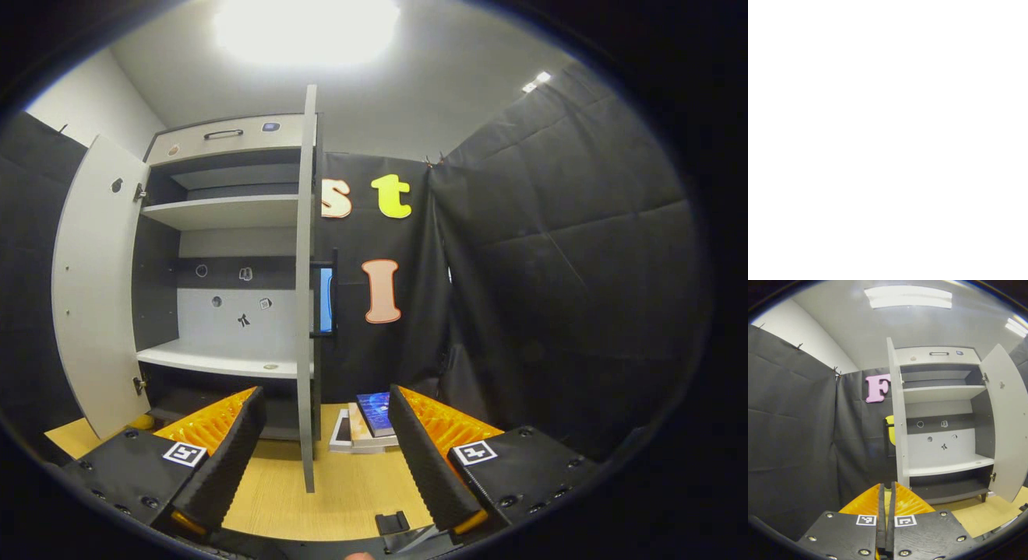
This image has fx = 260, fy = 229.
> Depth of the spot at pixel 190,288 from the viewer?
27.7 inches
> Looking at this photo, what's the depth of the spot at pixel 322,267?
12.1 inches
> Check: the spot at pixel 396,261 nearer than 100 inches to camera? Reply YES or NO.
YES
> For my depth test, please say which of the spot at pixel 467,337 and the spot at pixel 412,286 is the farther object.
The spot at pixel 412,286
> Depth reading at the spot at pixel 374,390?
43.3 inches
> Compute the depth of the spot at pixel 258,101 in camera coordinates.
44.0 inches
